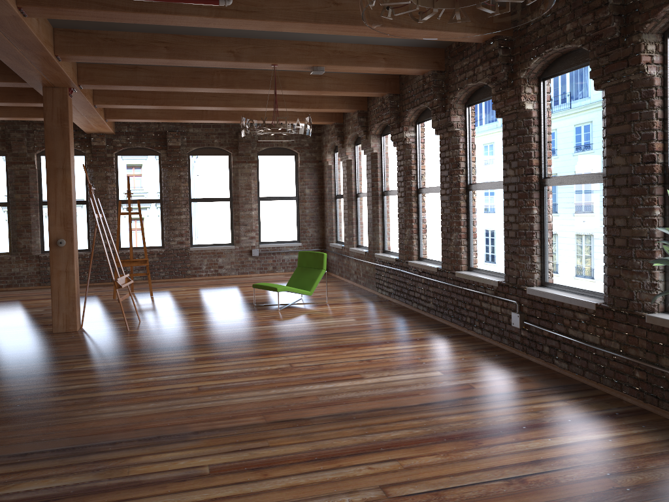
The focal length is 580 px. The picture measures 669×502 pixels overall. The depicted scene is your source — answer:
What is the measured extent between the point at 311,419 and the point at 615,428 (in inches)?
80.8

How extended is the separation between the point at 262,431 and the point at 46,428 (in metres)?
1.56

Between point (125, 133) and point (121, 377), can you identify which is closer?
point (121, 377)

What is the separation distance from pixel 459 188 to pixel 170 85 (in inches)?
156

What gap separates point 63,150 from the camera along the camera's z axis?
725 centimetres

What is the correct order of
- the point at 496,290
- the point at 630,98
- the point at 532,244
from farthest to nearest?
the point at 496,290, the point at 532,244, the point at 630,98

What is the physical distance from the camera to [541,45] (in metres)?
5.19

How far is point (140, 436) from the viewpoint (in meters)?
3.92

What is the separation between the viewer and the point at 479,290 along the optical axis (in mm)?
6461

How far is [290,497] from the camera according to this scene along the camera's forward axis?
3.04 m

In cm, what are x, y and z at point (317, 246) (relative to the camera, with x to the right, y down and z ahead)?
(-38, 51, 1316)

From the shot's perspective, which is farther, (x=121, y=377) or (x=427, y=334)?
(x=427, y=334)

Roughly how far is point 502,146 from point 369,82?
2.68m

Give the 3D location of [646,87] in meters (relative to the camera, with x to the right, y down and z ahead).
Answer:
(2.25, -0.99, 4.17)

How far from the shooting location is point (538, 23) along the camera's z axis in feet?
17.1

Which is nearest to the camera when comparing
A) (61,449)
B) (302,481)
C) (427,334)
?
(302,481)

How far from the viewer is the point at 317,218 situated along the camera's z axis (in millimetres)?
13142

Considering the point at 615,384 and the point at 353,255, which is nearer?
the point at 615,384

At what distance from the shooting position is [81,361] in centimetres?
591

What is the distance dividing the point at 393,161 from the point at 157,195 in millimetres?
5614

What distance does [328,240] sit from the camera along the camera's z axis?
12.8 meters

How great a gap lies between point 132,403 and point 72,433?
62cm

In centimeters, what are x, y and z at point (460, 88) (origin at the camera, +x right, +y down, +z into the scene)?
(145, -156, 667)
